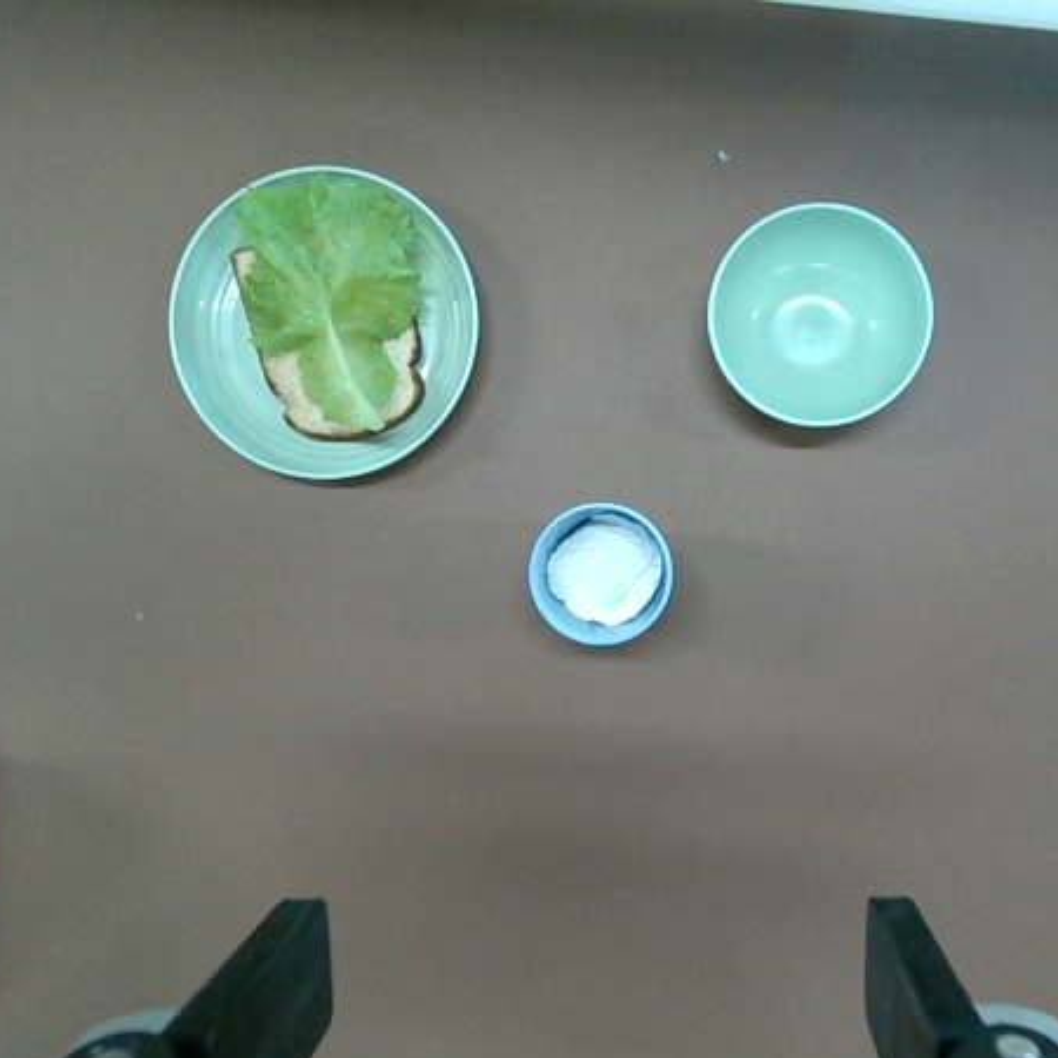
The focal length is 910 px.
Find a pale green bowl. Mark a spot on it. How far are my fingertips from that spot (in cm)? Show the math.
Where the fingertips would meet: pixel (601, 918), depth: about 16.4 cm
Pale green bowl: pixel (821, 299), depth: about 58.6 cm
Forward = object depth - fingertip depth = 58.6 - 16.4 = 42.2 cm
Right of the fingertips: about 11.5 cm
Down from the fingertips: about -23.9 cm
Straight-line distance = sqrt(forward^2 + right^2 + down^2) = sqrt(42.2^2 + 11.5^2 + (-23.9)^2) = 49.8 cm
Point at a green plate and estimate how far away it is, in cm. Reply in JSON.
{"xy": [215, 358], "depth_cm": 59.0}
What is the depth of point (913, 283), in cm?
55.2
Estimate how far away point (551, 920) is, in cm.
61.4
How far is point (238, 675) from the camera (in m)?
0.613
